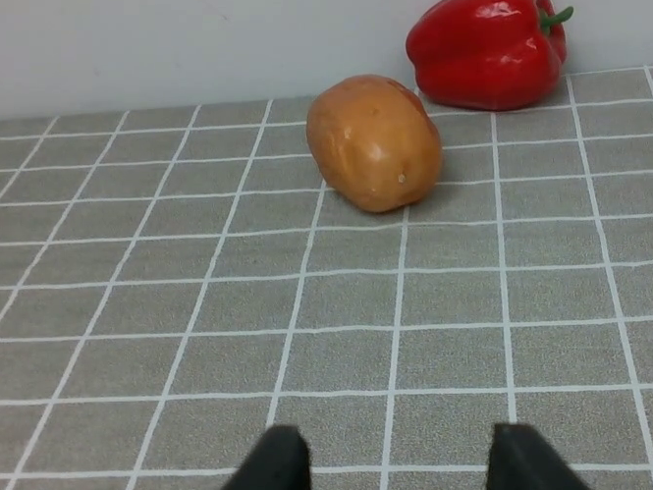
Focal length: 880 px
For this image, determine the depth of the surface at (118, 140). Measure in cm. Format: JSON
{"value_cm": 53.3}
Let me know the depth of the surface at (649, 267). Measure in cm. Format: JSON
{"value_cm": 37.3}
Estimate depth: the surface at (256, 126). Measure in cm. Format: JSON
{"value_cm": 52.7}
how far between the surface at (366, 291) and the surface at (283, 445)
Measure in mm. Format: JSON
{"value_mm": 281}
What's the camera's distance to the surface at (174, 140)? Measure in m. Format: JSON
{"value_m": 0.524}
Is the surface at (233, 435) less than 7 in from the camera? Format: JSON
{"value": false}
